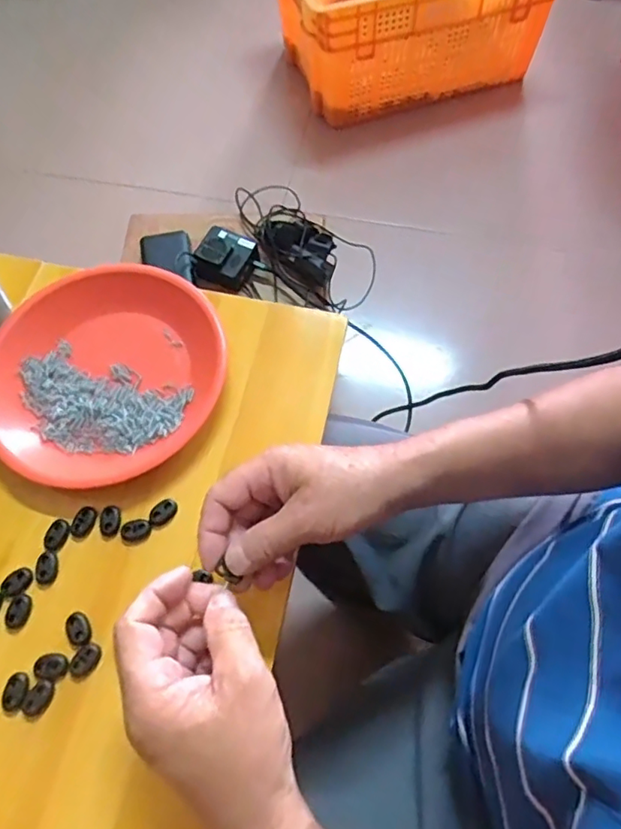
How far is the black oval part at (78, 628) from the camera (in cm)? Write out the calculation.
Edge pixels: (78, 612), (78, 647)
Actual span ≈ 2.5 cm
Span in the image = 647 - 612 = 35 px
Focal length ≈ 560 px
Depth = focal length × actual span / span in the image = 560 × 2.5 / 35 = 40.0 cm
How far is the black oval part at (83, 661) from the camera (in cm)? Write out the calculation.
Edge pixels: (97, 644), (73, 678)
Actual span ≈ 2.9 cm
Span in the image = √((97 - 73)² + (678 - 644)²) = 42 px
Depth = focal length × actual span / span in the image = 560 × 2.9 / 42 = 38.7 cm
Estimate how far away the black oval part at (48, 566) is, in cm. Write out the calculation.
Edge pixels: (47, 550), (47, 586)
Actual span ≈ 2.6 cm
Span in the image = 586 - 550 = 36 px
Depth = focal length × actual span / span in the image = 560 × 2.6 / 36 = 40.4 cm
